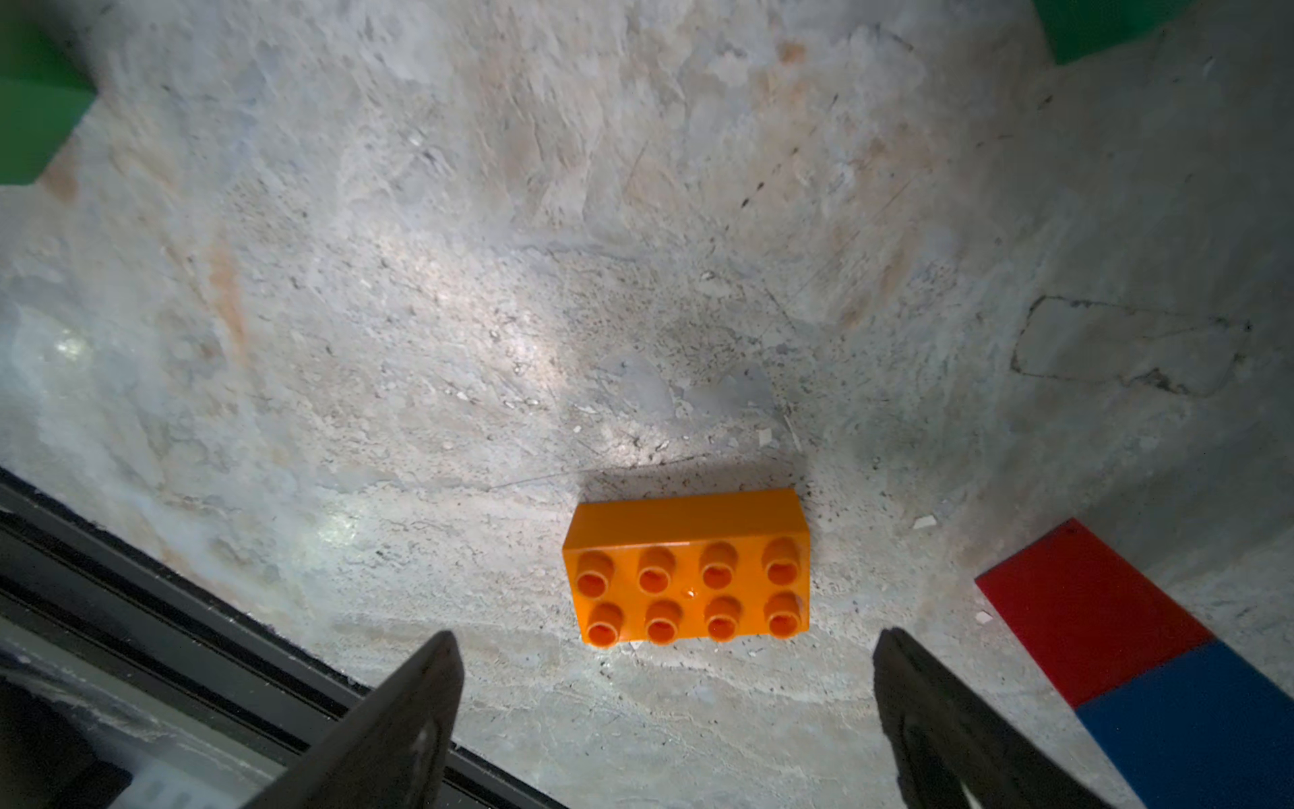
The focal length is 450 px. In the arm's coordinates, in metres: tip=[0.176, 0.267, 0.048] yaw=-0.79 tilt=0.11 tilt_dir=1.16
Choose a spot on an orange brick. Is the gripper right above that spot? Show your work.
Orange brick: pixel (680, 565)
Where the gripper would land: (665, 574)
Offset right in the picture ~ 0.004 m
Offset up in the picture ~ 0.000 m
Picture right, in the arm's axes = (cos(yaw), sin(yaw)) = (cos(-0.79), sin(-0.79)) = (0.704, -0.710)
Picture up, in the arm's axes = (-sin(yaw), cos(yaw)) = (0.710, 0.704)
Move = offset right * picture right + offset up * picture up = 0.004 * (0.704, -0.710) + 0.000 * (0.710, 0.704) = (0.003, -0.003) m
Goal = tip + move = (0.176, 0.267) + (0.003, -0.003) = (0.179, 0.264) m
Distance to move = sqrt(0.003**2 + (-0.003)**2) = 0.004 m
Lined up (within 0.02 m)? 0.004 < 0.02, so yes
